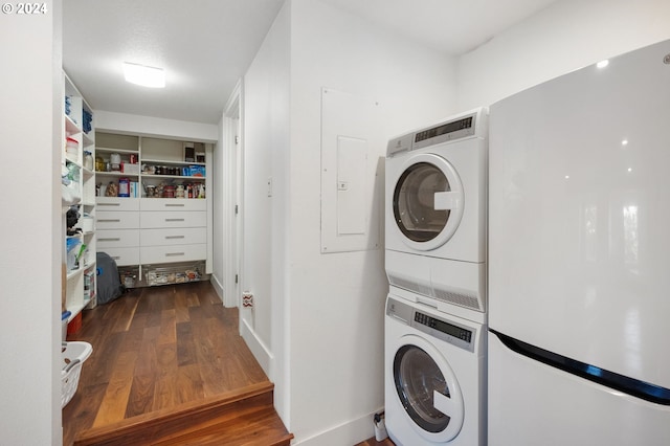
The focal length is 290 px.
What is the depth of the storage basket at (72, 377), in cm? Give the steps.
Endpoints: (65, 342), (64, 408)
Real size ≈ 36.6 cm
Apparent size = √((65 - 64)² + (408 - 342)²) = 66 px
Distance = focal length · real size / apparent size = 290 · 36.6 / 66 = 160.8 cm
